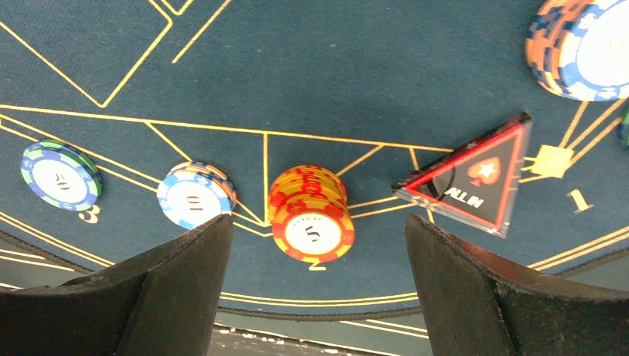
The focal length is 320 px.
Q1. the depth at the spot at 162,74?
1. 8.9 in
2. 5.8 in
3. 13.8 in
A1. 2. 5.8 in

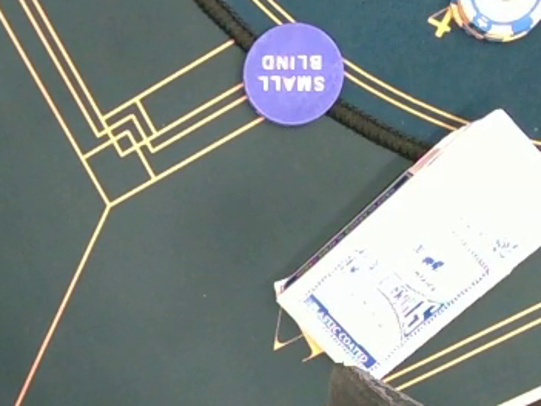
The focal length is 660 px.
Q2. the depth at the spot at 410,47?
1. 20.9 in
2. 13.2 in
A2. 2. 13.2 in

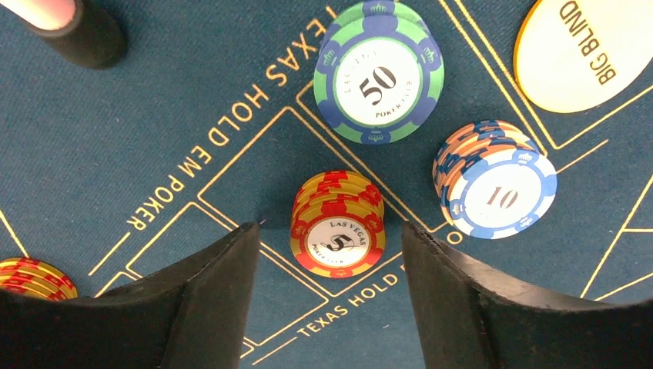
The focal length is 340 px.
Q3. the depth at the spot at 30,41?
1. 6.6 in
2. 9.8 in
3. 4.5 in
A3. 3. 4.5 in

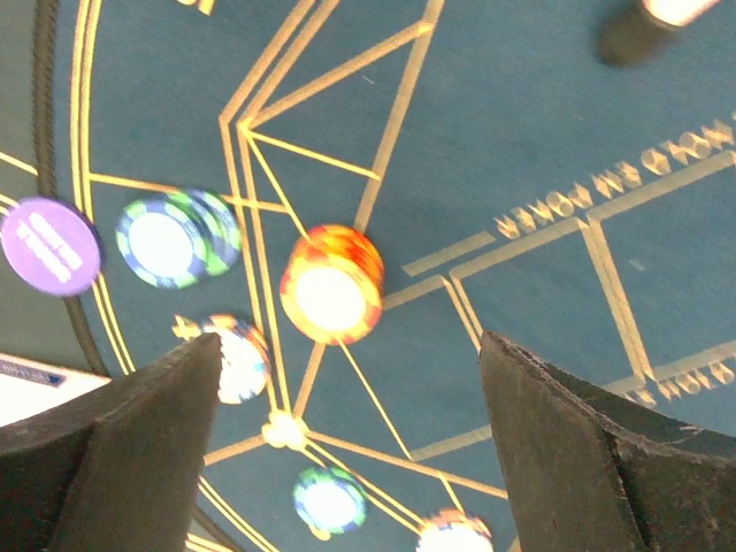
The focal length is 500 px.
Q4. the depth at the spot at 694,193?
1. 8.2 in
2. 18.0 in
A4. 1. 8.2 in

